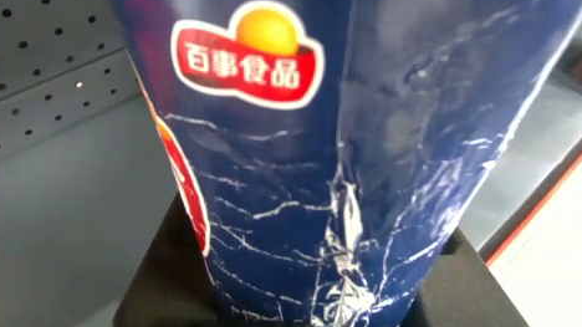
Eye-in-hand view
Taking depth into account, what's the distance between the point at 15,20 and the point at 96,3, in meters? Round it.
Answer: 0.05
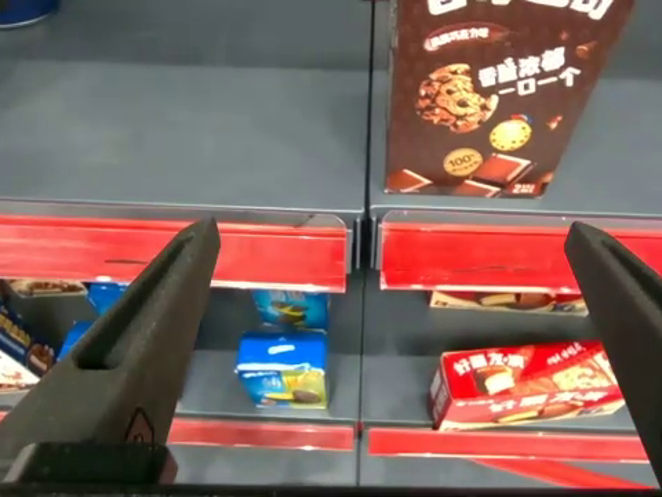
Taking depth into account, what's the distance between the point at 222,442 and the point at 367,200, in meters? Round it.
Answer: 0.46
